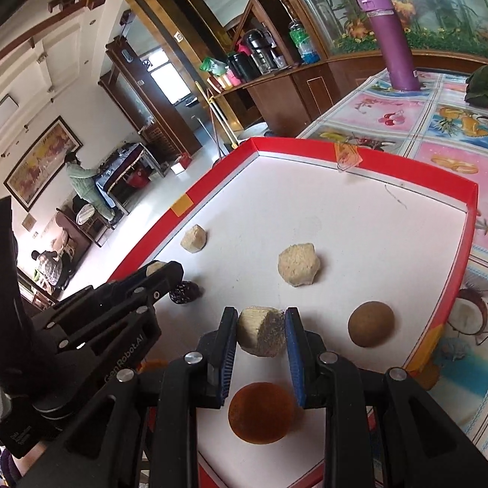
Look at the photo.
(1) Taking image rows numbered from the bottom, is the row of the brown fruit at (x=262, y=409) minus the row of the beige chunk at (x=297, y=261) positive or negative?
Solution: negative
(2) If the camera were focused on the beige chunk at (x=297, y=261), would switching to the brown fruit at (x=262, y=409) mean focusing farther away?
Solution: no
